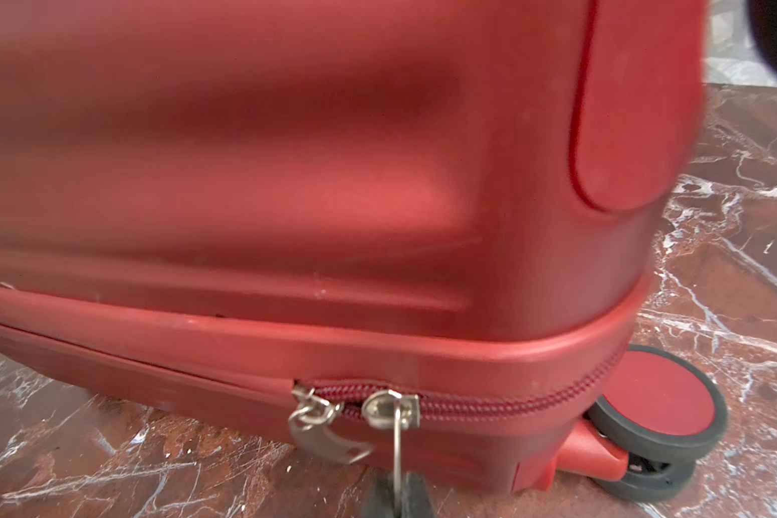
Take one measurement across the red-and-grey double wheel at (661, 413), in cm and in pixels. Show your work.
Physical size ≈ 7.0 cm
Opposite edges: (610, 493), (693, 365)
Size in the image = √((693 − 610)² + (493 − 365)²) = 153 px
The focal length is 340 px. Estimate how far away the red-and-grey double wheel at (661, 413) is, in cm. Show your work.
Distance from the camera = focal length × physical size ÷ size in the image = 340 × 7.0 ÷ 153 = 15.6 cm
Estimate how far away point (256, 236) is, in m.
0.076
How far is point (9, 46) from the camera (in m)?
0.069
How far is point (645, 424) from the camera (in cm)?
14.4
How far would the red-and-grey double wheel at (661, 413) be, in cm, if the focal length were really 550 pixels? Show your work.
Distance from the camera = focal length × physical size ÷ size in the image = 550 × 7.0 ÷ 153 = 25.2 cm
